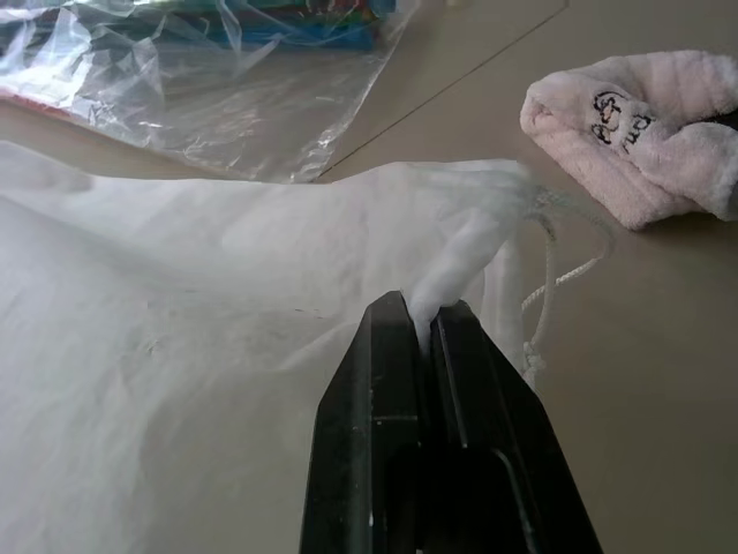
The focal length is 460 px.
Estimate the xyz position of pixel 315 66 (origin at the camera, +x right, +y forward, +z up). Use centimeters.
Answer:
(-3.8, 31.1, 14.6)

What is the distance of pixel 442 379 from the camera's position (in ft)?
0.215

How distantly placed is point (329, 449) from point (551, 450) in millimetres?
29

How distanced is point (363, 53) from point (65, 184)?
0.219 meters

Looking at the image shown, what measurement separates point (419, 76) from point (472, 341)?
286 millimetres

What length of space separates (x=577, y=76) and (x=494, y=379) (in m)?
0.255

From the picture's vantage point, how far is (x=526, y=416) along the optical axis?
0.204 ft

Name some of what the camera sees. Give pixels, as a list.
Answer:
- cord (551, 267)

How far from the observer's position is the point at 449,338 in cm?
7.2

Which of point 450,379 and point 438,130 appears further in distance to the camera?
point 438,130

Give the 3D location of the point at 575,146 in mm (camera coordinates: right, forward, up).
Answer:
(118, 259, 76)

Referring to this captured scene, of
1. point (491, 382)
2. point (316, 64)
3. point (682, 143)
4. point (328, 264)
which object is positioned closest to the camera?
point (491, 382)

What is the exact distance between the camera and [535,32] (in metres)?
0.359

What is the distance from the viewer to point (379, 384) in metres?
0.063

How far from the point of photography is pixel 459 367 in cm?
6.7

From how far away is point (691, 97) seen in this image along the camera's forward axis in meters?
0.266

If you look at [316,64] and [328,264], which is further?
[316,64]

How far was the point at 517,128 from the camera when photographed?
0.921 ft
